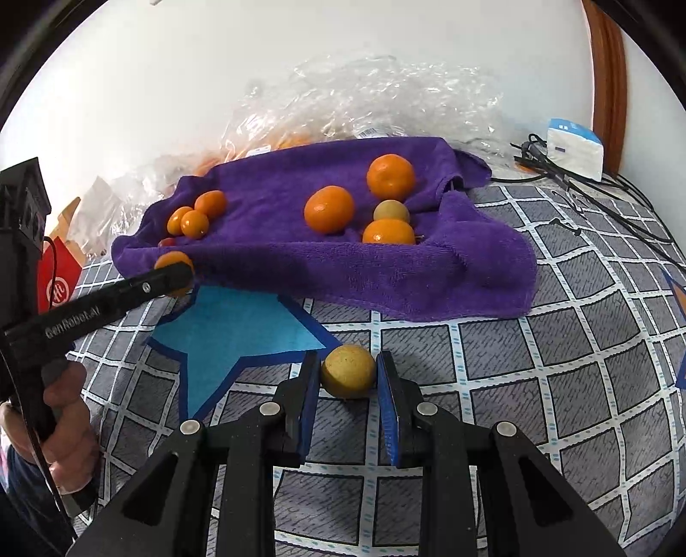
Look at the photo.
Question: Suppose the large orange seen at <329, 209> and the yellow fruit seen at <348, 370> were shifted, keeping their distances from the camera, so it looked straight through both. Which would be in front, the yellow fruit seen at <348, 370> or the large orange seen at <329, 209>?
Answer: The yellow fruit

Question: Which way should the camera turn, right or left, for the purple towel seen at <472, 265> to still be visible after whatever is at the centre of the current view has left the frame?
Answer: Right

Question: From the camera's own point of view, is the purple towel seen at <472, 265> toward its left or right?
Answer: Right

